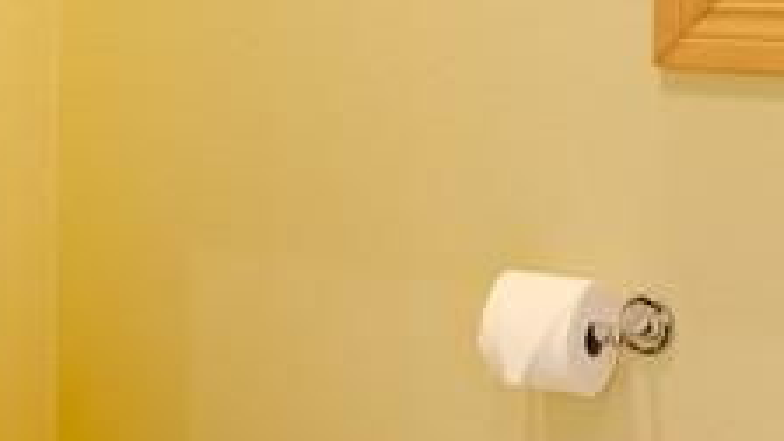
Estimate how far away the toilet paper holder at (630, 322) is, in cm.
170.4
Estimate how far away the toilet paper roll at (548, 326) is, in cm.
166.5
